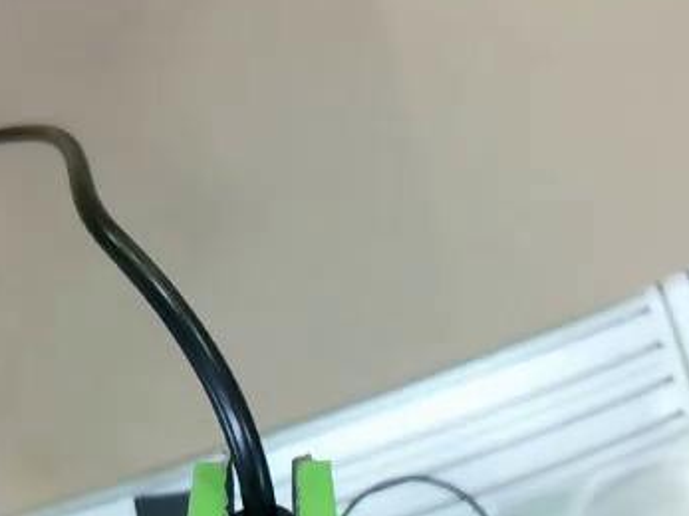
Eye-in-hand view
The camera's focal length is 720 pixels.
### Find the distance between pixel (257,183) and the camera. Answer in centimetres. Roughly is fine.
46 cm

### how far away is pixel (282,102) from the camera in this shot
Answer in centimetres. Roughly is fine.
46 cm

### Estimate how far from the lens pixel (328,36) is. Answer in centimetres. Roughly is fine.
47 cm

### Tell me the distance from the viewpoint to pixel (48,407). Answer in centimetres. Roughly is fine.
46 cm

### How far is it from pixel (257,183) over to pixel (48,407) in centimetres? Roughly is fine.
21 cm

